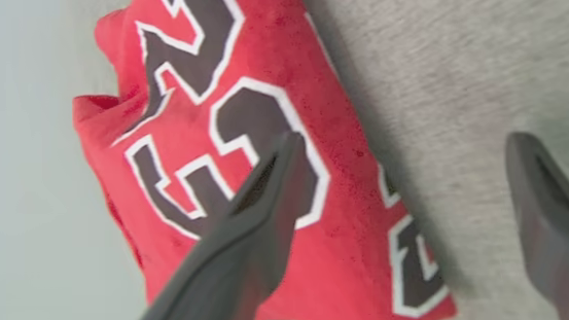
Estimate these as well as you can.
### In this picture, how far from the camera is pixel <364, 257> (inches)? Number only.
5.3

### In this picture, how far from the camera is pixel <247, 134> (inches)? Number only.
5.6

### In this picture, how far from the camera is pixel <449, 214> (inches)? Number only.
5.1

### In this picture, how far from the camera is pixel <405, 104> (inches)? Number only.
5.1

